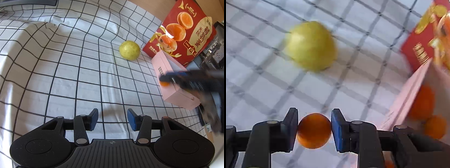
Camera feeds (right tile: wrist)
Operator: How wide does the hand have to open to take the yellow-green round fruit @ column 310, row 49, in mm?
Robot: 67
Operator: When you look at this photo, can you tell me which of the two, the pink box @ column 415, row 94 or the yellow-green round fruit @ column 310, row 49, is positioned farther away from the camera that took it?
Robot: yellow-green round fruit
